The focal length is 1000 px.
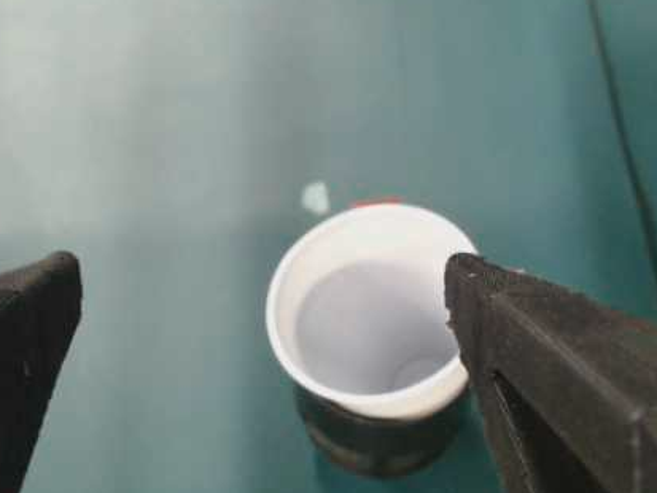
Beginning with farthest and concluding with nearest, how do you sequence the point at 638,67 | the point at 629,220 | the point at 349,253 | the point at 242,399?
1. the point at 638,67
2. the point at 629,220
3. the point at 242,399
4. the point at 349,253

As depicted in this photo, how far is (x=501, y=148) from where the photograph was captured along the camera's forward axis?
500 millimetres

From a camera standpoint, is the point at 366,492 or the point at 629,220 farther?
the point at 629,220

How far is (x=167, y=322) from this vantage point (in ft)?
1.472

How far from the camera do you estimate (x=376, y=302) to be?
403 millimetres

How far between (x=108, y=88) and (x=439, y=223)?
23.9 cm

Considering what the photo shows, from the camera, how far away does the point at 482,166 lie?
1.620ft

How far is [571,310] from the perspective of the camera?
0.312 ft

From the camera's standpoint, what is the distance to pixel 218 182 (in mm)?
491

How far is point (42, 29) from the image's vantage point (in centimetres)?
55.0

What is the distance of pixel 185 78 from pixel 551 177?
0.196 meters

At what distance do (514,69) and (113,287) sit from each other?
0.776ft

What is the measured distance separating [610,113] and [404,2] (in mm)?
129

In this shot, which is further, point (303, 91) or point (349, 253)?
point (303, 91)

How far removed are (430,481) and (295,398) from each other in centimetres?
6.5

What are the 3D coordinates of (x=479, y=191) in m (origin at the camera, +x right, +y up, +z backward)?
(0.073, 0.026, -0.485)

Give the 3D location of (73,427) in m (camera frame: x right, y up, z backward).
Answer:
(-0.109, -0.077, -0.421)

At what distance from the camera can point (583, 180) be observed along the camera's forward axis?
488mm

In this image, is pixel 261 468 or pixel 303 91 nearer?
pixel 261 468

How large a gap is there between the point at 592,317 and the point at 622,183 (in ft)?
1.357

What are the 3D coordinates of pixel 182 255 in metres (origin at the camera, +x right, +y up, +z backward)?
(-0.069, -0.004, -0.468)

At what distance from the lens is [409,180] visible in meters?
0.489

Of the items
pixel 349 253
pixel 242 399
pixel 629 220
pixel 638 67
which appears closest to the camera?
pixel 349 253
